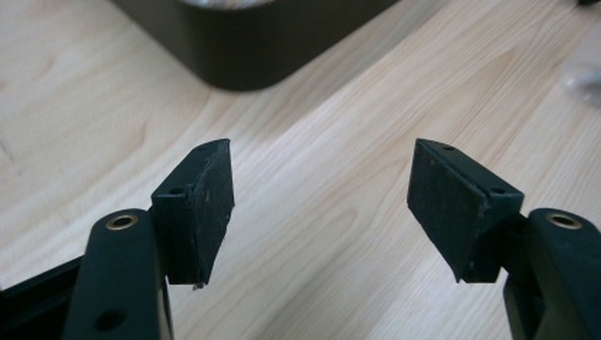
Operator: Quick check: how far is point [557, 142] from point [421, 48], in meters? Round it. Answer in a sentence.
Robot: Going straight from point [557, 142] to point [421, 48] covers 0.11 meters.
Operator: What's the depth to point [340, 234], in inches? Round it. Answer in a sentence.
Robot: From the lens, point [340, 234] is about 7 inches away.
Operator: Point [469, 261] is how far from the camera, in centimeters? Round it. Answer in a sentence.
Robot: In this image, the depth of point [469, 261] is roughly 8 centimeters.
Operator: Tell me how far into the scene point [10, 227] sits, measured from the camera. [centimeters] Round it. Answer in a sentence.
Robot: The camera sees point [10, 227] at a depth of 16 centimeters.
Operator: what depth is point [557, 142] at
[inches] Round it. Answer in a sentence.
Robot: The camera is separated from point [557, 142] by 8 inches.
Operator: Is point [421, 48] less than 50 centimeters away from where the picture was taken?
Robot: Yes
